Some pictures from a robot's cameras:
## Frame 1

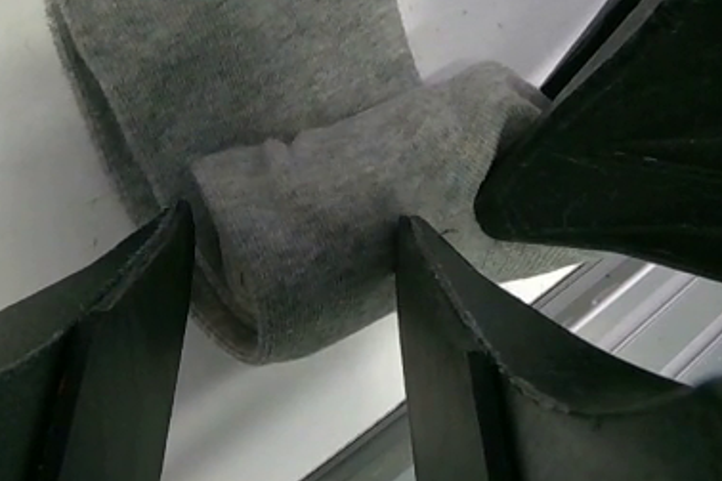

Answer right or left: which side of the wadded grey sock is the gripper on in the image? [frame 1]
right
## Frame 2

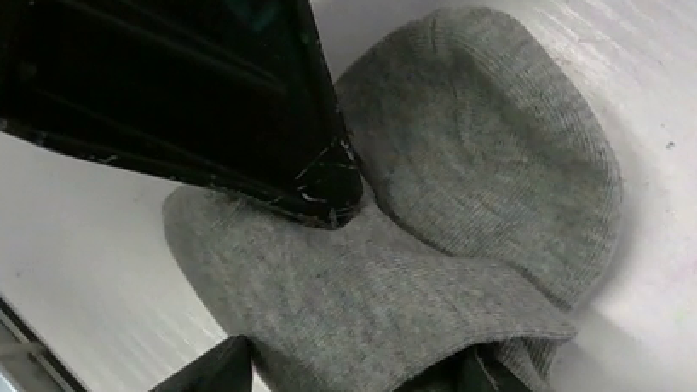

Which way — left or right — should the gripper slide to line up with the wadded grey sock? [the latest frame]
right
